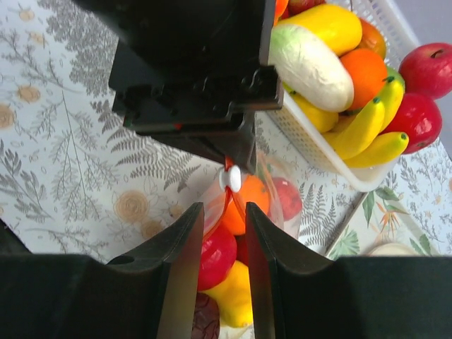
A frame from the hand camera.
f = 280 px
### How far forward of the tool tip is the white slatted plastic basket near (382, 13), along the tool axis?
about 0.37 meters

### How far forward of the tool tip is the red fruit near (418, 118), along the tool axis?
about 0.18 meters

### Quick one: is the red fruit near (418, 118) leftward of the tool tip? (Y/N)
N

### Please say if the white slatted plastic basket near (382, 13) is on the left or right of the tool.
right

